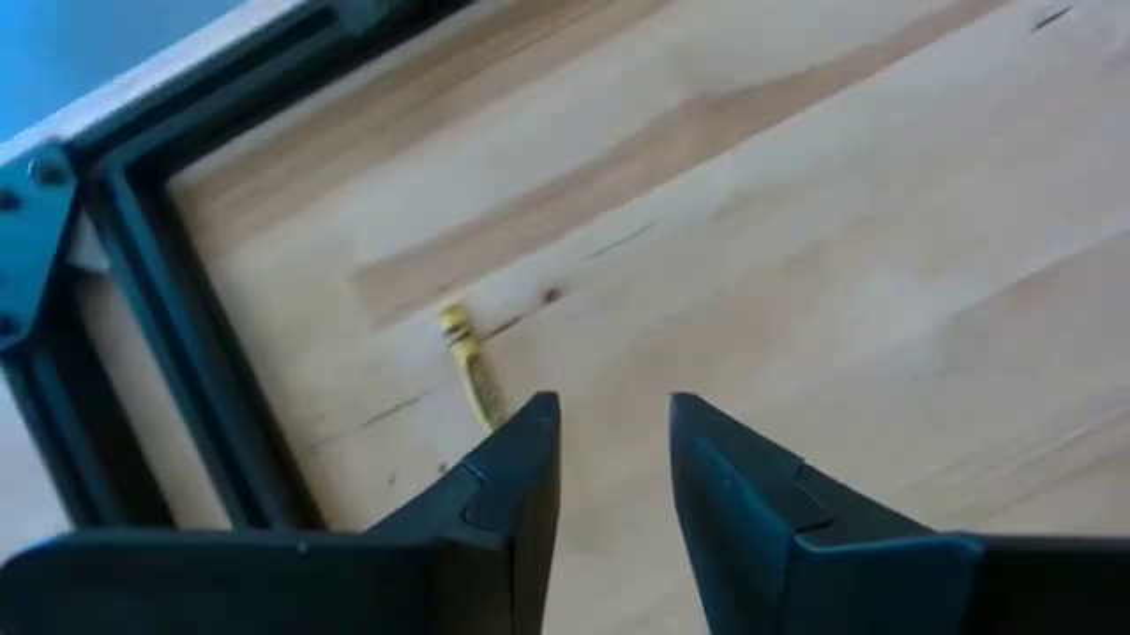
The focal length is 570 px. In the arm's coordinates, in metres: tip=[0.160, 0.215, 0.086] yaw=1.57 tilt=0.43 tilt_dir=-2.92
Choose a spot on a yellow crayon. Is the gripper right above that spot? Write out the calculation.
Yellow crayon: pixel (484, 395)
Going straight down, the gripper lands at: (626, 394)
Error right in the picture ~ -0.052 m
Error up in the picture ~ 0.000 m
Picture right, in the arm's axes = (cos(yaw), sin(yaw)) = (cos(1.57), sin(1.57)) = (0.001, 1.000)
Picture up, in the arm's axes = (-sin(yaw), cos(yaw)) = (-1.000, 0.001)
Move = error right * picture right + error up * picture up = -0.052 * (0.001, 1.000) + 0.000 * (-1.000, 0.001) = (0.000, -0.052) m
New position = tip + move = (0.160, 0.215) + (0.000, -0.052) = (0.160, 0.163) m
Distance to move = sqrt(0.000**2 + (-0.052)**2) = 0.052 m
Lined up (within 0.02 m)? 0.052 >= 0.02, so no
